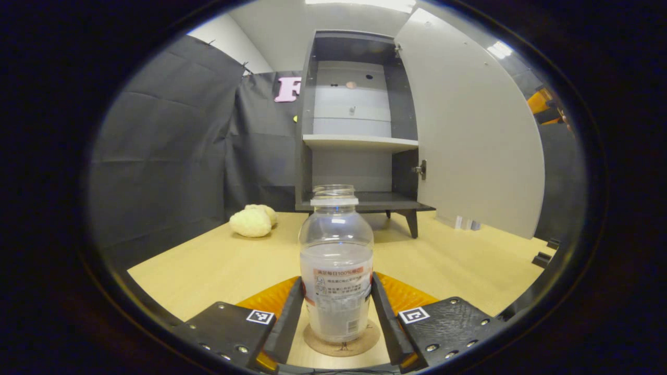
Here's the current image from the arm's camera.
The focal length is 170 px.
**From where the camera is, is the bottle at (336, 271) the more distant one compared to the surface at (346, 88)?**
No

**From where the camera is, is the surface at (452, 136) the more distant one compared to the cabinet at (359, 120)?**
No

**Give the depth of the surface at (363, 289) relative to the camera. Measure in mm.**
Depth: 111 millimetres.

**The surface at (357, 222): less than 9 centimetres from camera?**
No

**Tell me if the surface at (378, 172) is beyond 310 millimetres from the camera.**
Yes

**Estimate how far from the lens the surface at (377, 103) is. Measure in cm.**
70.2 centimetres or so.

